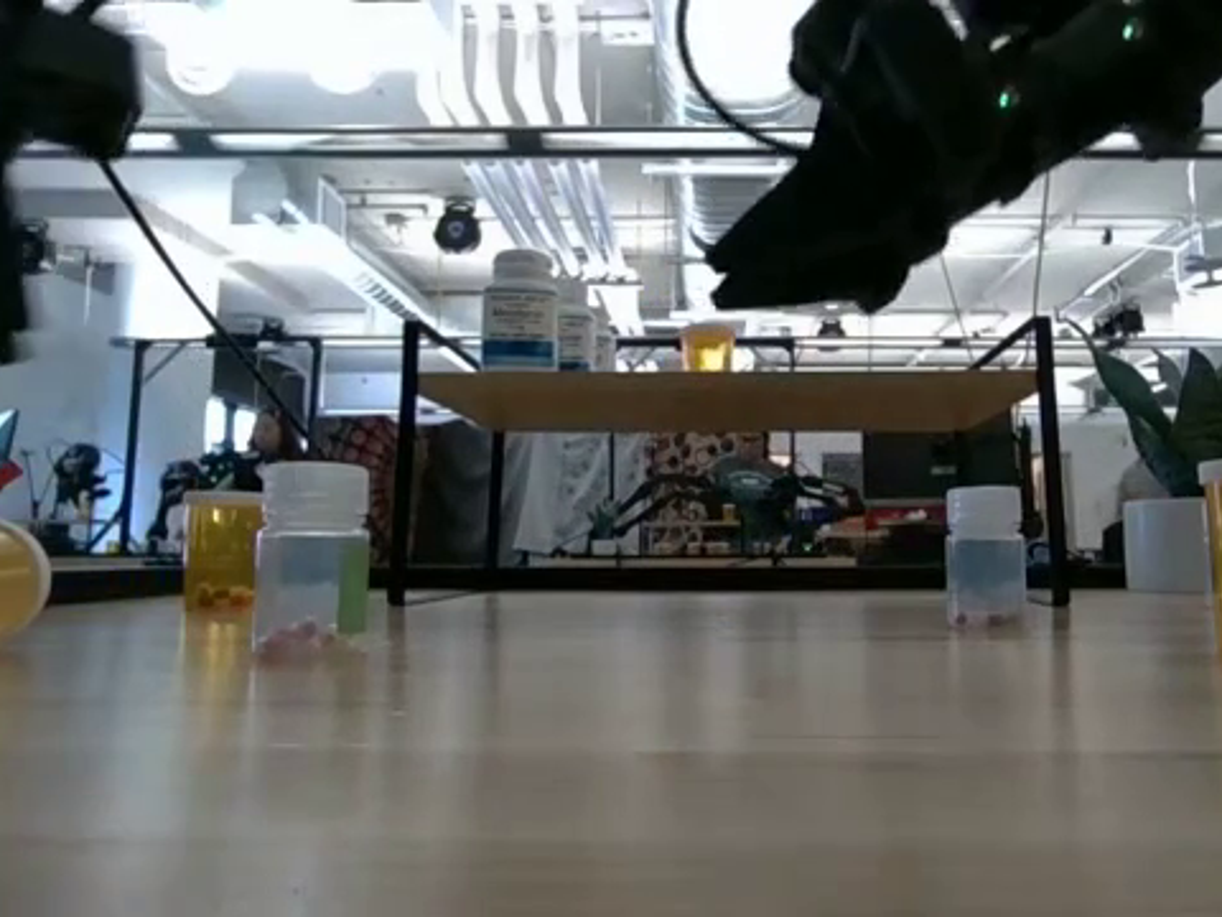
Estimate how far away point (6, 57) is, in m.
0.30
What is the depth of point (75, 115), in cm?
33.4
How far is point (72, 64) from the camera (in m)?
0.31
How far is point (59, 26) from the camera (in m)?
0.32
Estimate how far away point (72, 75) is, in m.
0.32
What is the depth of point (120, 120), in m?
0.34
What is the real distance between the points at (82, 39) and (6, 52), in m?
0.03
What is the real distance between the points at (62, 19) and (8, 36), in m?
0.02
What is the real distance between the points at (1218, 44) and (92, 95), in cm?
46.6
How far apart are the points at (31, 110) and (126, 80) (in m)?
0.05
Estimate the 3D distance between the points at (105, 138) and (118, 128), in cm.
0.9
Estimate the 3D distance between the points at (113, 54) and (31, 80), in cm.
3.0
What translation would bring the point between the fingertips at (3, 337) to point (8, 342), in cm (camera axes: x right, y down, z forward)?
-0.5, 0.1, 0.8
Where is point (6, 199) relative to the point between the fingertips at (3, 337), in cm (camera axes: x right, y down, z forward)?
0.6, -4.5, -0.7
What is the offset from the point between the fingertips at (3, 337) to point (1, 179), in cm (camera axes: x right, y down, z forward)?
0.6, -5.2, -0.8
